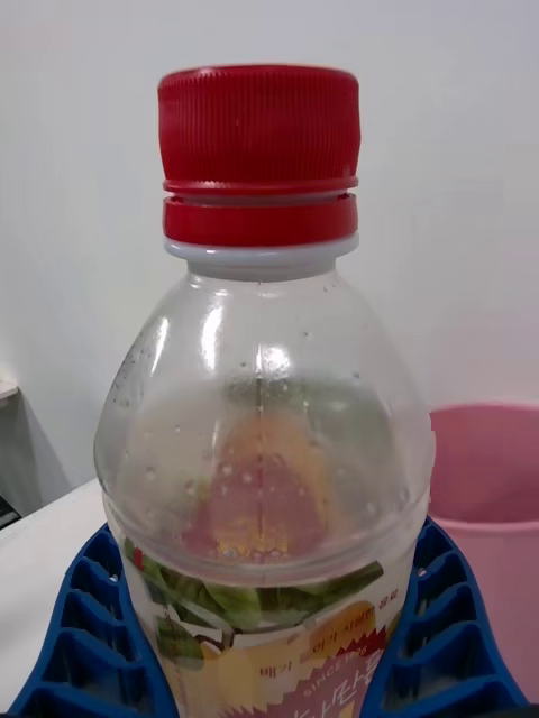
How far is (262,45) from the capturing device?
416 mm

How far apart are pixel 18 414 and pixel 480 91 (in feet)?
5.55

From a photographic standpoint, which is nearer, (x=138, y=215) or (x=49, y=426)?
(x=138, y=215)

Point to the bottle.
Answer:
(264,449)

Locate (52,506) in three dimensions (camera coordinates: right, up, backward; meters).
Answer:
(-0.413, -0.280, -0.851)

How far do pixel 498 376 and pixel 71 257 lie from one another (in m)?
0.80

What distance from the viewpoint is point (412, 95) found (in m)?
0.34

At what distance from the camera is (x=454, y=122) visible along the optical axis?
321 mm

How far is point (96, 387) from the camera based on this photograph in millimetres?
982

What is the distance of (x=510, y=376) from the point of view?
0.35 meters

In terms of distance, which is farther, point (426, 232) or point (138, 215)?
point (138, 215)

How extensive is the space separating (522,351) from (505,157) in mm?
141

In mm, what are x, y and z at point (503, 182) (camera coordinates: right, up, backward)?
(169, 128, -309)

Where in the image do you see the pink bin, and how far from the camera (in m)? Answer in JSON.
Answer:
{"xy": [483, 505], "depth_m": 0.377}

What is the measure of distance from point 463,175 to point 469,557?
10.39 inches

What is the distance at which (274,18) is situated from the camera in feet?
1.30

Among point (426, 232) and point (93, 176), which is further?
point (93, 176)

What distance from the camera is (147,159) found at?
59.3 centimetres

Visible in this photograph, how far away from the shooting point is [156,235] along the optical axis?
0.63 meters
